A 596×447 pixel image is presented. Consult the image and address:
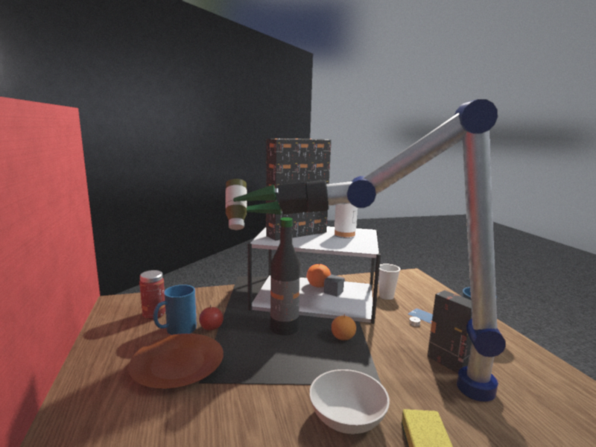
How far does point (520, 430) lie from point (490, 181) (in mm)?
457

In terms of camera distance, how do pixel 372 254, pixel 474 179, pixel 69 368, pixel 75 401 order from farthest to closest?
1. pixel 372 254
2. pixel 69 368
3. pixel 75 401
4. pixel 474 179

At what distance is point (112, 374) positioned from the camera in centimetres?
79.5

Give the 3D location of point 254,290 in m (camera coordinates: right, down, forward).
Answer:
(-0.143, 0.219, 1.217)

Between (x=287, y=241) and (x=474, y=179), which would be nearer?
(x=474, y=179)

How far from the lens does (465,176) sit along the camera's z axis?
2.206ft

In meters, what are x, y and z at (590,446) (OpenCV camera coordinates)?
(0.509, 0.388, 0.644)

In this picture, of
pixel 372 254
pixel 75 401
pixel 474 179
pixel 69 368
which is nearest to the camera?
pixel 474 179

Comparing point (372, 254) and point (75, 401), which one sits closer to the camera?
point (75, 401)

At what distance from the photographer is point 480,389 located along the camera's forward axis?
73.4cm

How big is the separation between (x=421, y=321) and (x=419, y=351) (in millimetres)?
156

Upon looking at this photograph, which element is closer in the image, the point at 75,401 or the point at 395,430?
the point at 395,430

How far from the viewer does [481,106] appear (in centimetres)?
61.8

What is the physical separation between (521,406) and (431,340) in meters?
0.208

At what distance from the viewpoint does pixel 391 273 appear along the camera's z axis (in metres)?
1.149

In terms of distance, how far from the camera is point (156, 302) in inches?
39.84

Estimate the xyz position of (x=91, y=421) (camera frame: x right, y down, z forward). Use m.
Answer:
(-0.373, 0.357, 0.669)

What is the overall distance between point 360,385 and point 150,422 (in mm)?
400

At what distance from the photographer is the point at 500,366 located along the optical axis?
0.857m

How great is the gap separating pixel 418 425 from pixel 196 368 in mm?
465

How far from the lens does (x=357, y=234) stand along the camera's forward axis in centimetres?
116.0

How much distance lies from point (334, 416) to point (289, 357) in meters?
0.204

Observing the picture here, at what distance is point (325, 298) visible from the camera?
1147mm
